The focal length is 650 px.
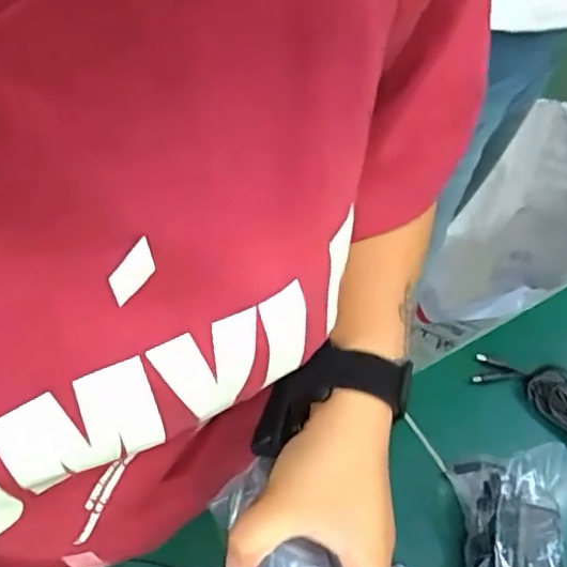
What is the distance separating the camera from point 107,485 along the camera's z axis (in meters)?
0.29

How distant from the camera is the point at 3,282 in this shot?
0.610 ft

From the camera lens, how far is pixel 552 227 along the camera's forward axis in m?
1.21

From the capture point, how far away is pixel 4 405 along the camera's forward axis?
0.20 meters

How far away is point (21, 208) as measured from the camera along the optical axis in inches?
7.13

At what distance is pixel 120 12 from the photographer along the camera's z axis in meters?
0.18

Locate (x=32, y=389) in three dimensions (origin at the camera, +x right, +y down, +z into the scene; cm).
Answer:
(-8.2, 3.6, 20.2)

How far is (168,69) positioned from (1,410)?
11.2cm

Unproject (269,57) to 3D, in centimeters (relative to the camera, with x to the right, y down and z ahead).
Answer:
(-0.6, -6.2, 21.3)

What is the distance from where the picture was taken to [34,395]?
203 millimetres

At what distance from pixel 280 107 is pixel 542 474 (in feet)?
1.31

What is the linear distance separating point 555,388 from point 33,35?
1.642 ft

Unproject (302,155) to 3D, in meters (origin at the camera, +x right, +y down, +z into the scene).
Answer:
(0.005, -0.037, 0.228)

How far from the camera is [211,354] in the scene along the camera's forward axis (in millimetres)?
228

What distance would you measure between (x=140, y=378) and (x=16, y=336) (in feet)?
0.14

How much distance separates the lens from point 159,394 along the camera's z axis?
0.22 m

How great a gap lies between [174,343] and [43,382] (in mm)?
46
